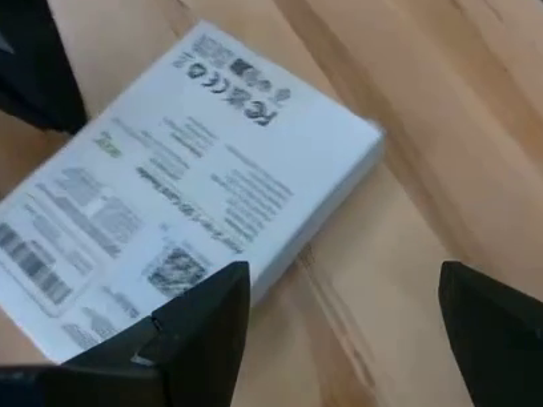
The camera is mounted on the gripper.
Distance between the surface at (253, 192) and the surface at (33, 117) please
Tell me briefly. The distance separating the surface at (253, 192) and the surface at (33, 117) is roughly 8 cm.
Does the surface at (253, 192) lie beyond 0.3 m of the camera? No
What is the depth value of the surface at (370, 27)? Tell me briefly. The distance between the lens and the surface at (370, 27) is 17 cm.
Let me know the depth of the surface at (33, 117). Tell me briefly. From the lens, the surface at (33, 117) is about 14 cm away.
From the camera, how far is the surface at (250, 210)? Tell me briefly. The estimated depth of the surface at (250, 210) from the camera is 12 cm.
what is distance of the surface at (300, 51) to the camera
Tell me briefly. The camera is separated from the surface at (300, 51) by 17 cm.
